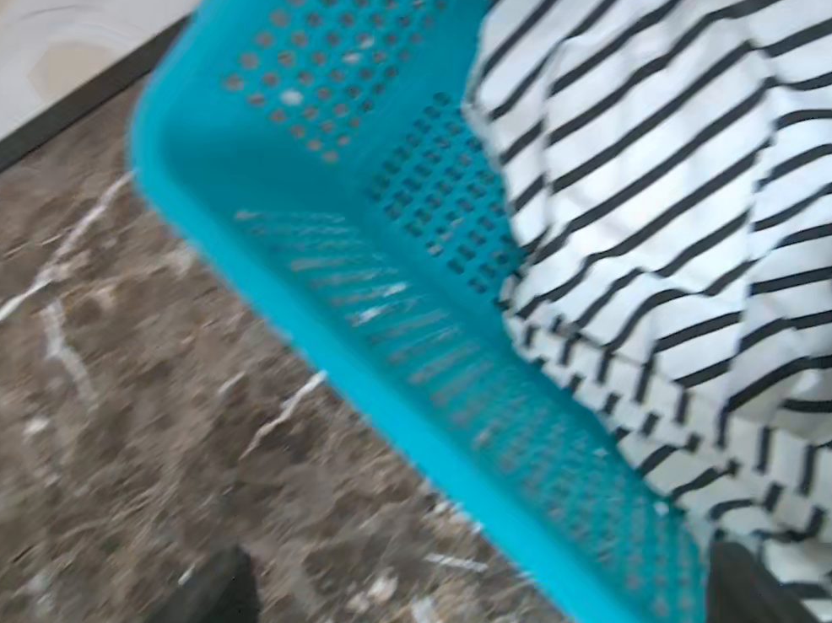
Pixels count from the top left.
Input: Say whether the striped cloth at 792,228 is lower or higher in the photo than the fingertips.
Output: higher
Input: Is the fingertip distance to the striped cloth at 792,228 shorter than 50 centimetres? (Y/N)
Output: Y
